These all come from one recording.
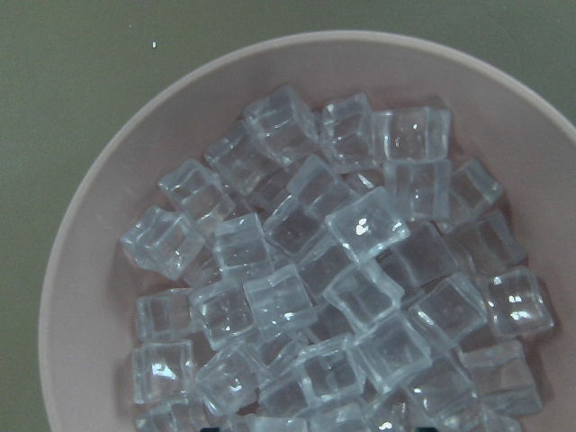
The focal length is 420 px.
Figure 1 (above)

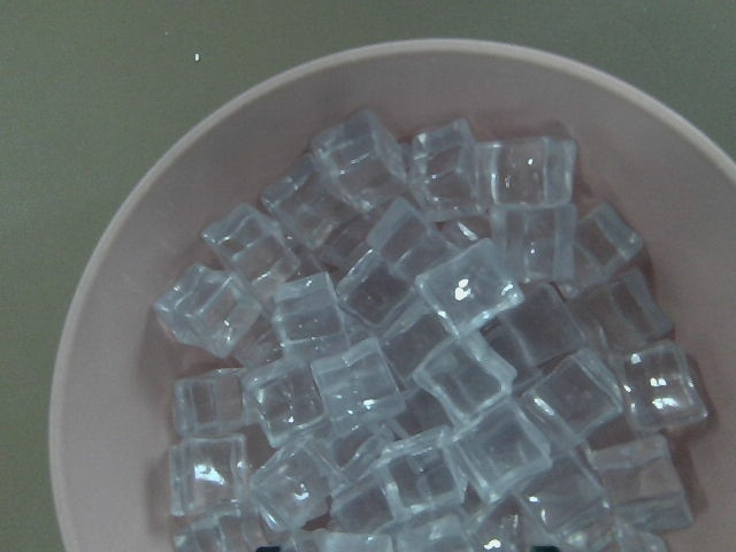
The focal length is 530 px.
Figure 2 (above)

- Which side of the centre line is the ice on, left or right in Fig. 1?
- left
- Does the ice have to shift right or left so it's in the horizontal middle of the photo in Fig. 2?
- right
